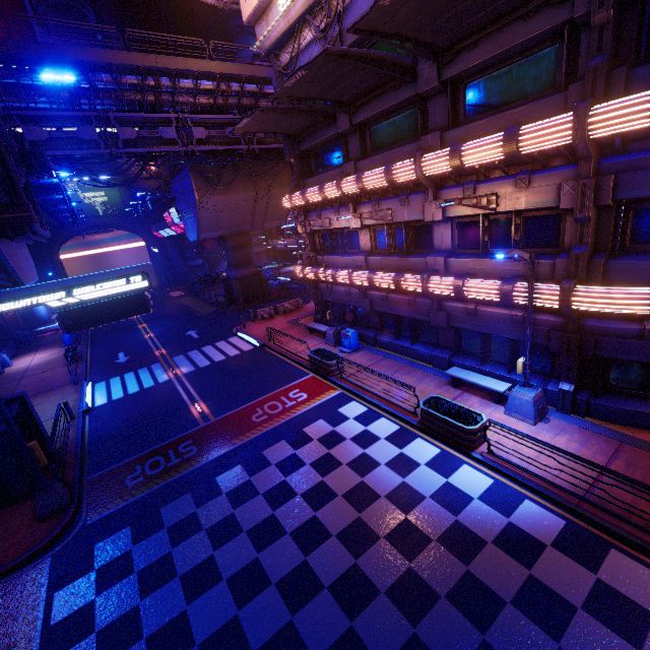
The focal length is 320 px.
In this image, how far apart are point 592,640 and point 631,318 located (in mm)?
8186

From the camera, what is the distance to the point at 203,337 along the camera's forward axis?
27.1 meters

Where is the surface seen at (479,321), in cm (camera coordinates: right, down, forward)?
(637, -15, 1337)

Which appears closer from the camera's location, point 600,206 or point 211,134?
point 600,206

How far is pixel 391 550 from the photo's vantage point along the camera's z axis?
26.6ft

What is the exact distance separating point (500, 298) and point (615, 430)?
5446 millimetres

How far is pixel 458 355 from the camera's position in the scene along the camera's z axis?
49.8 ft

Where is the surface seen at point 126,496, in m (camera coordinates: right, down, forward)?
(-6.89, 5.94, 11.28)

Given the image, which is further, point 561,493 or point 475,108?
point 475,108

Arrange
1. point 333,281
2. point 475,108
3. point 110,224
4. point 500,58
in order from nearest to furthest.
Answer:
point 500,58 → point 475,108 → point 333,281 → point 110,224

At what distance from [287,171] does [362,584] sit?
33.7m

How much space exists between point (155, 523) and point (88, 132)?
23966 millimetres

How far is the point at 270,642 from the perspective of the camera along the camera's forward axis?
22.0 feet

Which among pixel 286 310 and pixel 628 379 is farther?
pixel 286 310

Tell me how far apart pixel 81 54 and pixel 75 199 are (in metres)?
37.1

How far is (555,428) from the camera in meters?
10.9

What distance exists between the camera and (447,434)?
11117mm

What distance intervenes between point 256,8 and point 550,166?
16.3m

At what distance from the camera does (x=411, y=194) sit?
1422 centimetres

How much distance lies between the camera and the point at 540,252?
36.9 ft

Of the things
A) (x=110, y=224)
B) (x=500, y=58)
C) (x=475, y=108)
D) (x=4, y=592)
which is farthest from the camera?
(x=110, y=224)

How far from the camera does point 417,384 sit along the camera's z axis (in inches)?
583

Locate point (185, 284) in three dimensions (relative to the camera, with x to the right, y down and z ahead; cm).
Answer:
(-2438, -701, 5675)
